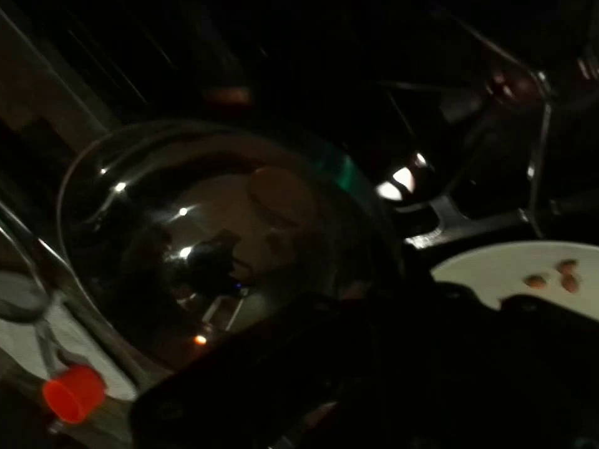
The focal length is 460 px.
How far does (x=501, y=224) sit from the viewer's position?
371 mm

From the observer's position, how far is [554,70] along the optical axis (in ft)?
0.952

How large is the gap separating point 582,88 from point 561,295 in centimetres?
19.4

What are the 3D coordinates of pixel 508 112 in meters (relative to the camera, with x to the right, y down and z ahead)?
(0.144, -0.077, 0.314)

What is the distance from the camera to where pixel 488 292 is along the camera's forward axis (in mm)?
428

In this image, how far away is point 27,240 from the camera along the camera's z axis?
528 mm

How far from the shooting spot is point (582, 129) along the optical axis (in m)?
0.308

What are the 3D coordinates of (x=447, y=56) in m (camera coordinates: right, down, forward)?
(0.099, -0.112, 0.304)

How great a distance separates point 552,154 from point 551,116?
30 millimetres

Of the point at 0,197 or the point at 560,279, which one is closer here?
the point at 560,279

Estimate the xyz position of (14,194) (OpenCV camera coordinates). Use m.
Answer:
(-0.311, -0.032, 0.505)

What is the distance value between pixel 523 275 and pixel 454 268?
6.0 centimetres

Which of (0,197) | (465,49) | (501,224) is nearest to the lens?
(465,49)

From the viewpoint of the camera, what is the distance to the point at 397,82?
32.5 centimetres

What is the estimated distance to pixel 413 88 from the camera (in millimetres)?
316

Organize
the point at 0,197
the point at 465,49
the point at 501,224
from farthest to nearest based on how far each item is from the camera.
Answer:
the point at 0,197 → the point at 501,224 → the point at 465,49

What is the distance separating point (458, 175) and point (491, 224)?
56 mm

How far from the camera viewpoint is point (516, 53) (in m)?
0.291

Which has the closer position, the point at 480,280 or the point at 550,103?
the point at 550,103

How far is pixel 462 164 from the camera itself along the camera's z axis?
348 millimetres

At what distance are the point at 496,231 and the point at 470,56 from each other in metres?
0.152
